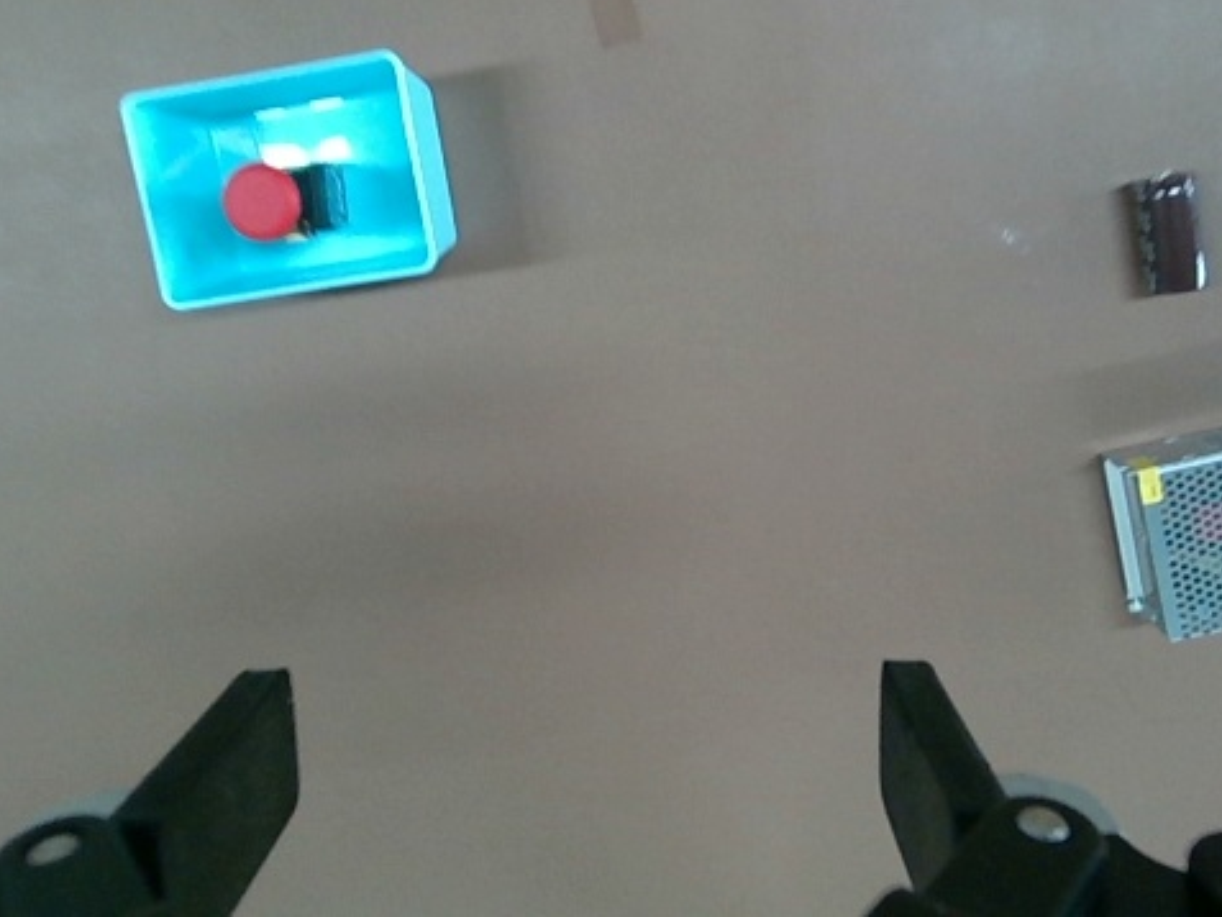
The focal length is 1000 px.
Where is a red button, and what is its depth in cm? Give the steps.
Position in the image: (265, 198)
Edge pixels: (224, 202), (301, 202)
Span in the image = 301 − 224 = 77 px
Physical span ≈ 3.7 cm
Distance = focal length × physical span / span in the image = 1000 × 3.7 / 77 = 48.1 cm
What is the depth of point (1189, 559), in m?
0.53
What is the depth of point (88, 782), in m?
0.62
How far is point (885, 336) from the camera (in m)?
0.55
